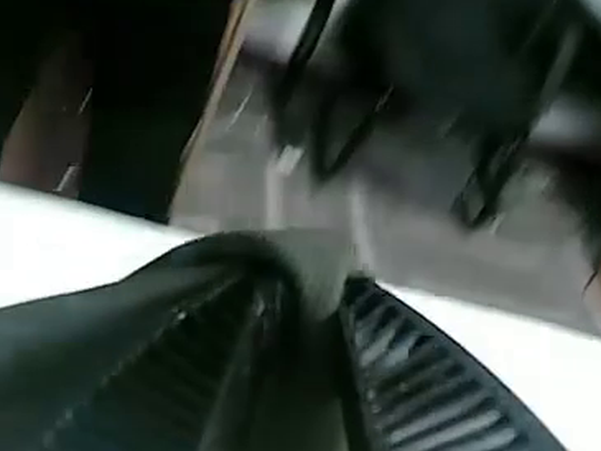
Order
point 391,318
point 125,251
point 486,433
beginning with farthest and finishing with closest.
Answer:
point 125,251 > point 391,318 > point 486,433

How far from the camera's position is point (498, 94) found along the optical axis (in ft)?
5.406

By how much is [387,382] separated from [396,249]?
166.2cm

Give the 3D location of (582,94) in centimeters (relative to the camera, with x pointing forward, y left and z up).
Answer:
(193.8, -75.7, 35.1)

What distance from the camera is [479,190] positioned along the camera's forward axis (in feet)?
6.570

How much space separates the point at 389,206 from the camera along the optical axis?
6.114 feet

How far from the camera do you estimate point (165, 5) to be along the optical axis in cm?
82.0

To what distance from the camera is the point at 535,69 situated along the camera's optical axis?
173.2 cm

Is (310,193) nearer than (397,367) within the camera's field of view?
No

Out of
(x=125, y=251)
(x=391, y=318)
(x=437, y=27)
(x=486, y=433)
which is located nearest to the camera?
(x=486, y=433)

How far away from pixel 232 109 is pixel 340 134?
0.296 meters

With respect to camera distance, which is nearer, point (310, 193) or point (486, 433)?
point (486, 433)

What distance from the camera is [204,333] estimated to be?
110 mm

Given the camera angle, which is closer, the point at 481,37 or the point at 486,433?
the point at 486,433

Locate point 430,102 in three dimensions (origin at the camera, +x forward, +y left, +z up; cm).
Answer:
(164.1, -29.3, 27.6)

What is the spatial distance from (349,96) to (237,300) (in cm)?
195.8

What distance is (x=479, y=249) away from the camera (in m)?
1.859

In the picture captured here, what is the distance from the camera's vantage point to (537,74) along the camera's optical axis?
5.587ft

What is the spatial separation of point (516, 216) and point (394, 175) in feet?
1.202

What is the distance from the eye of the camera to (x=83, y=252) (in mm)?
520

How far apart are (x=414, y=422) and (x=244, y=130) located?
71.78 inches

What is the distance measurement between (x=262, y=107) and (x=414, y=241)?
0.557m

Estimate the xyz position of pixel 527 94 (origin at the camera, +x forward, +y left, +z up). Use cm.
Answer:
(166.6, -52.3, 30.1)
